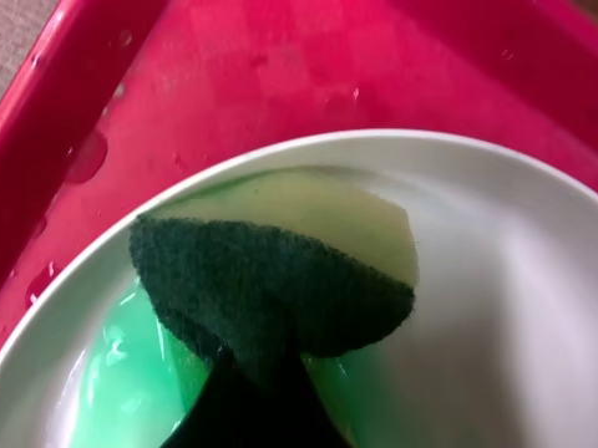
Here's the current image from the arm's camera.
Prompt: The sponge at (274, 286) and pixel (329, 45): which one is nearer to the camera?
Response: the sponge at (274, 286)

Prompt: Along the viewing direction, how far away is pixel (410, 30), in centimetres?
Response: about 10.8 centimetres

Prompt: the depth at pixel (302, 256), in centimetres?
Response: about 8.5 centimetres

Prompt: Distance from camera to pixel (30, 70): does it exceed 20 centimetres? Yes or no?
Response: no

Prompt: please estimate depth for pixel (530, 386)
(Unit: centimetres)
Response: about 11.7 centimetres

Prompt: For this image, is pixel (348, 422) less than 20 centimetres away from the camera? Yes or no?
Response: yes

